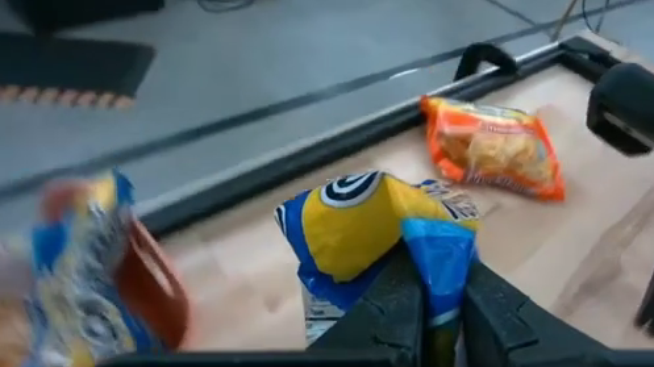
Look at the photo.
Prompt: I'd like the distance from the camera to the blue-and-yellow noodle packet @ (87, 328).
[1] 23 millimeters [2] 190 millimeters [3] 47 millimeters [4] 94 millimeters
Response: [2] 190 millimeters

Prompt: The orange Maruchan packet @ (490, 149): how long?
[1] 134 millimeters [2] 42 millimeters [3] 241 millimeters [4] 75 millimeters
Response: [1] 134 millimeters

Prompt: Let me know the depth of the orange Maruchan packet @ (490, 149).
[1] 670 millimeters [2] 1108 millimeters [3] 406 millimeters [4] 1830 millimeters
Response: [3] 406 millimeters

